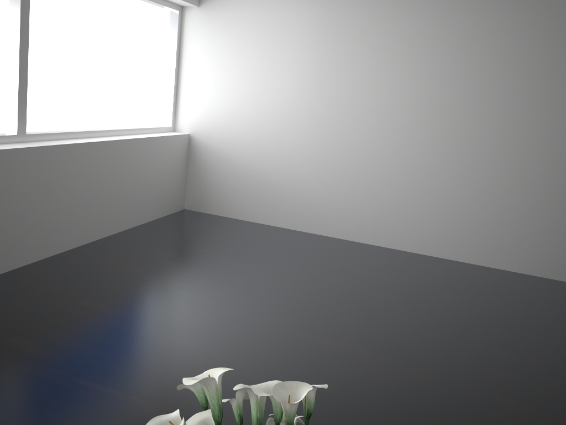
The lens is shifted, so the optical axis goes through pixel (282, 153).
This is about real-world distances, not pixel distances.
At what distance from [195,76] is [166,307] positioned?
9.72 feet

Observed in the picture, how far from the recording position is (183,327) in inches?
112

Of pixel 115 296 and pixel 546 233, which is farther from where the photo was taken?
pixel 546 233

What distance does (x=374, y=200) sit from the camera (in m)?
4.83

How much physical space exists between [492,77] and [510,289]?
1.83 meters

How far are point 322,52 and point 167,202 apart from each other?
227 centimetres

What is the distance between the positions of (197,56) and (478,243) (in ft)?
11.4

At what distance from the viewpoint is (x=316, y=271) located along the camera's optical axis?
156 inches

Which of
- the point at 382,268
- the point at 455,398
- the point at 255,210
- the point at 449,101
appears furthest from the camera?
the point at 255,210

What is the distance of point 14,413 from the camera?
2.01 meters

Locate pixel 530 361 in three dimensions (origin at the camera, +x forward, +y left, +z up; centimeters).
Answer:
(284, -144, -121)

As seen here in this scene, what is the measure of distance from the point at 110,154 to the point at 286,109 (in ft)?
5.94

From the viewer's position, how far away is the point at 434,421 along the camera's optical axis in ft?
7.26

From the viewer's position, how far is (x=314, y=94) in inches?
195

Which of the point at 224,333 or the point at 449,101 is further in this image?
the point at 449,101

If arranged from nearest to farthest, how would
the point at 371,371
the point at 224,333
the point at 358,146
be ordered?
the point at 371,371 < the point at 224,333 < the point at 358,146

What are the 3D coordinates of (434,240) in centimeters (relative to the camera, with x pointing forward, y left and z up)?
(466, -145, -83)

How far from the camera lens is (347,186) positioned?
491 cm

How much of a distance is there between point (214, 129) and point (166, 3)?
141 cm

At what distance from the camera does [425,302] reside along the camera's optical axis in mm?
3547

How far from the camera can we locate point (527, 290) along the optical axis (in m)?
3.99

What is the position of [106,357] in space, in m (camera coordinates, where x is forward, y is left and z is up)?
(2.47, 0.90, -1.03)

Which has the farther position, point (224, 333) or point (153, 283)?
point (153, 283)
